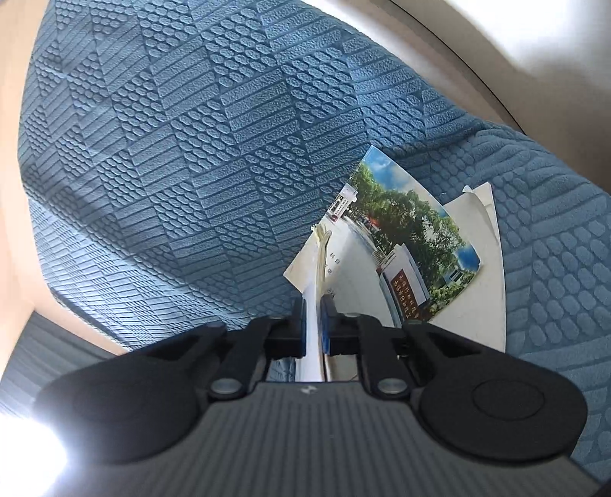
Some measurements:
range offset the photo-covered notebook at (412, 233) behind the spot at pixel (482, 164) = 0.038 m.
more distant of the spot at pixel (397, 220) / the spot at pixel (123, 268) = The spot at pixel (123, 268).
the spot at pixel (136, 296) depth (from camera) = 0.387 m.
